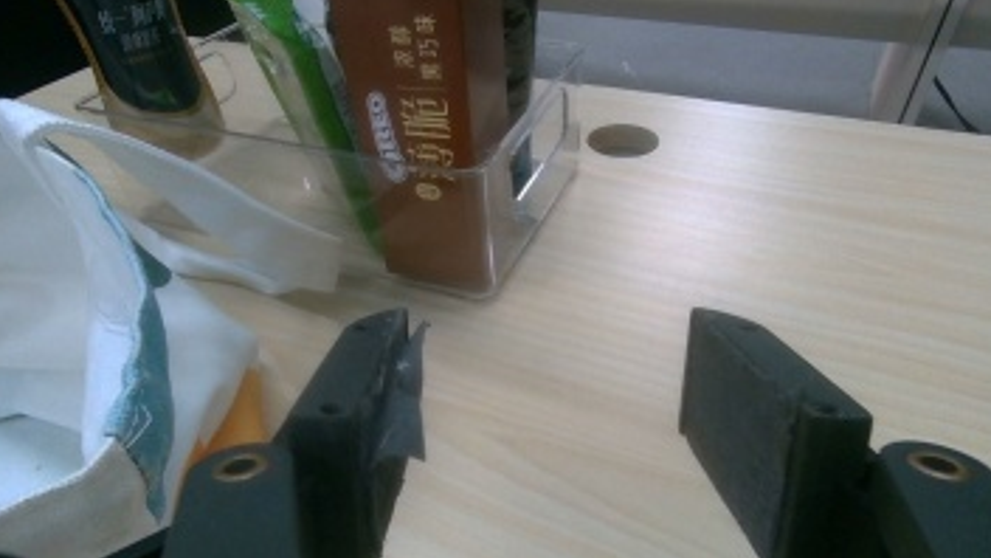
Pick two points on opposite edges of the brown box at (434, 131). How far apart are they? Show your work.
True span: about 6.5 cm
Opposite edges: (359, 136), (505, 128)
Span in pixels = sqrt((505 - 359)^2 + (136 - 128)^2) = 146 px
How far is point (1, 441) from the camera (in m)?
0.265
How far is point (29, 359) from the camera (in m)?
0.302
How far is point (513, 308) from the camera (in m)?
0.308
